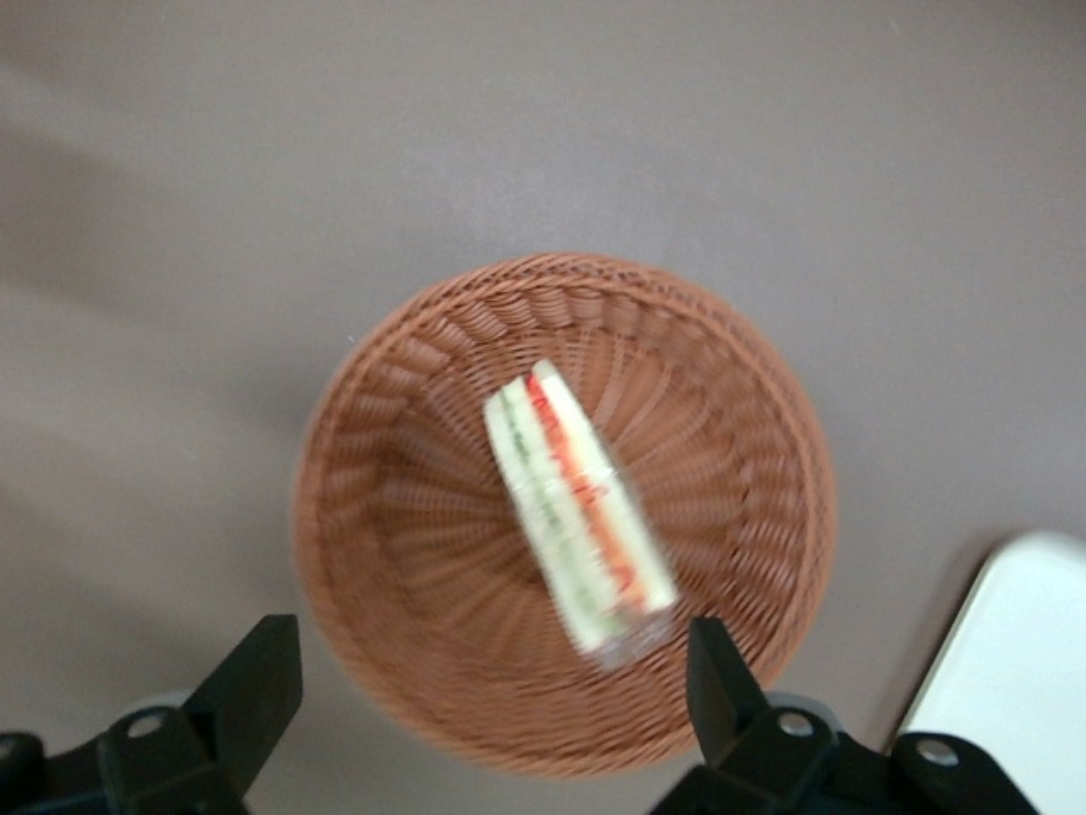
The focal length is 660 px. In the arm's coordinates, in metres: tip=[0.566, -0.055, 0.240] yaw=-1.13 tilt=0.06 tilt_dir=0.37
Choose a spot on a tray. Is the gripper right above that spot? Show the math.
Tray: at (1018, 678)
Spot straight below the gripper: (519, 488)
Gap right in the picture ≈ 0.317 m
Gap up in the picture ≈ -0.145 m
Picture right, in the arm's axes = (cos(yaw), sin(yaw)) = (cos(-1.13), sin(-1.13)) = (0.427, -0.904)
Picture up, in the arm's axes = (-sin(yaw), cos(yaw)) = (0.904, 0.427)
Move = gap right · picture right + gap up · picture up = 0.317 · (0.427, -0.904) + (-0.145) · (0.904, 0.427) = (0.004, -0.348) m
Goal = tip + move = (0.566, -0.055) + (0.004, -0.348) = (0.570, -0.403) m
Length of the move = √(0.004² + (-0.348)²) = 0.348 m
Lined up (within 0.02 m)? 0.348 ≥ 0.02, so no
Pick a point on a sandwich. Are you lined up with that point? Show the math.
Sandwich: at (576, 510)
Spot straight below the gripper: (519, 488)
Gap right in the picture ≈ 0.026 m
Gap up in the picture ≈ -0.006 m
Picture right, in the arm's axes = (cos(yaw), sin(yaw)) = (cos(-1.13), sin(-1.13)) = (0.427, -0.904)
Picture up, in the arm's axes = (-sin(yaw), cos(yaw)) = (0.904, 0.427)
Move = gap right · picture right + gap up · picture up = 0.026 · (0.427, -0.904) + (-0.006) · (0.904, 0.427) = (0.006, -0.026) m
Goal = tip + move = (0.566, -0.055) + (0.006, -0.026) = (0.572, -0.081) m
Length of the move = √(0.006² + (-0.026)²) = 0.027 m
Lined up (within 0.02 m)? 0.027 ≥ 0.02, so no
